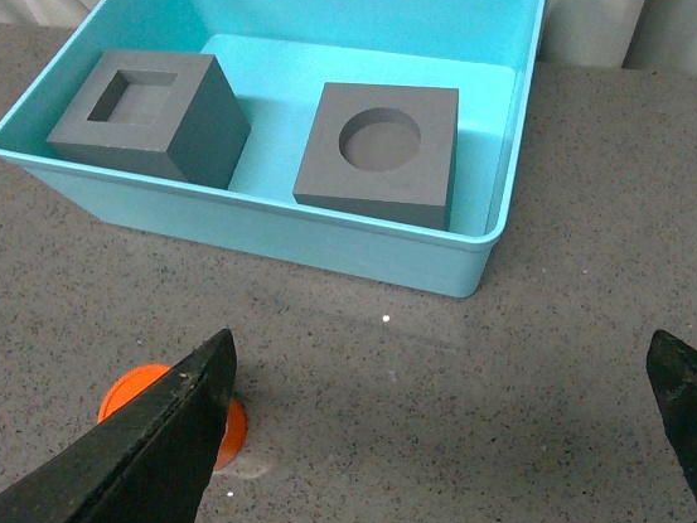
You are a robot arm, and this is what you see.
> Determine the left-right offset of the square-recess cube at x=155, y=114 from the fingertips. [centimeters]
17.4 cm to the left
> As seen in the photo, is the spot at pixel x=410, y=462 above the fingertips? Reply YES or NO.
NO
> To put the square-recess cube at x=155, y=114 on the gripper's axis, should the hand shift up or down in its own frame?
down
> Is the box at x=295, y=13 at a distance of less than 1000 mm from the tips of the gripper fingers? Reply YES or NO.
YES
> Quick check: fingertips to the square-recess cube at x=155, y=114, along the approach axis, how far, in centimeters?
27.0 cm
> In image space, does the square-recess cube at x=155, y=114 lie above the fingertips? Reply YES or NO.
YES
